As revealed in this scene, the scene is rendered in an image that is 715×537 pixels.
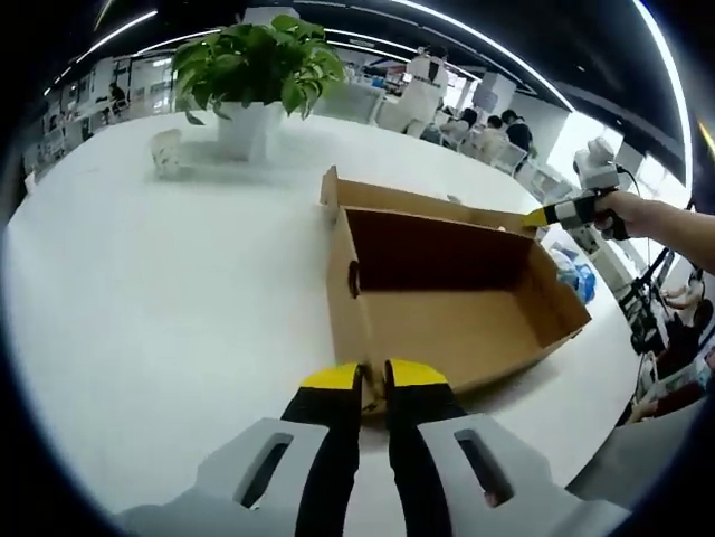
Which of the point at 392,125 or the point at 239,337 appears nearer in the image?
the point at 239,337

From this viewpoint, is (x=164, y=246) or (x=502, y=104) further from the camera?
(x=502, y=104)

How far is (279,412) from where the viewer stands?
14.5 cm

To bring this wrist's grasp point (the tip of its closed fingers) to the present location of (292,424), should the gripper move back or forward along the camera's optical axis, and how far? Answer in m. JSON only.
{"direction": "back", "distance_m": 0.065}

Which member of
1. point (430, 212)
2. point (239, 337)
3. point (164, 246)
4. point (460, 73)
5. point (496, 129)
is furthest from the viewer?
point (460, 73)

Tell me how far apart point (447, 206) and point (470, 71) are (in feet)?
24.11

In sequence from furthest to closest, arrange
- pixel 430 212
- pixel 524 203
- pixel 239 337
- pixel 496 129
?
pixel 496 129 > pixel 524 203 > pixel 430 212 > pixel 239 337

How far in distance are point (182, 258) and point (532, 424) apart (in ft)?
1.46

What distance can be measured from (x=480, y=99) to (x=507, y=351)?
395.5 cm

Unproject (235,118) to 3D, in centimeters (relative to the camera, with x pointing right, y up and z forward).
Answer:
(-24.4, 25.9, 32.6)

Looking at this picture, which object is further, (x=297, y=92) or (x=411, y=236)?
(x=297, y=92)

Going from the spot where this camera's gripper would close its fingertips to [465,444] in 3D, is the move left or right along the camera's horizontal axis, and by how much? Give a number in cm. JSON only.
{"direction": "right", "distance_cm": 3.1}

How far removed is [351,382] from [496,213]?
388mm

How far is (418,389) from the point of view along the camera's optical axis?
0.08 m

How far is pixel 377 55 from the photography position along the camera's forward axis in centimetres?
470.1

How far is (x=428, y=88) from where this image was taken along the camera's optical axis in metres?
1.99

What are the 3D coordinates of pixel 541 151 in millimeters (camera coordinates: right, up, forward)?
(4259, 2664, 4240)

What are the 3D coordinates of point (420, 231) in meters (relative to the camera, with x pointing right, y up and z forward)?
(0.051, 0.028, 0.228)

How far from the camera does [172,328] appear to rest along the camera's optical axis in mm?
156

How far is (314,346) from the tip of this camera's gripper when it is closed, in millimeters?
88

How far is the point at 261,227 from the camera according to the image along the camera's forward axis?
0.28 metres

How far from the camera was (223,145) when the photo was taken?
37.9 centimetres

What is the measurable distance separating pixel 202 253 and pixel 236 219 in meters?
0.07

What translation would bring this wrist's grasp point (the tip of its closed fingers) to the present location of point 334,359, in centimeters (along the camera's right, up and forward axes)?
(-2.7, -3.6, 6.7)

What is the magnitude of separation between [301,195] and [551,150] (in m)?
6.30

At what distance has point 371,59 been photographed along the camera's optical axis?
480.0 cm

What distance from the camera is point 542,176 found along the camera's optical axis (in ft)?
10.05
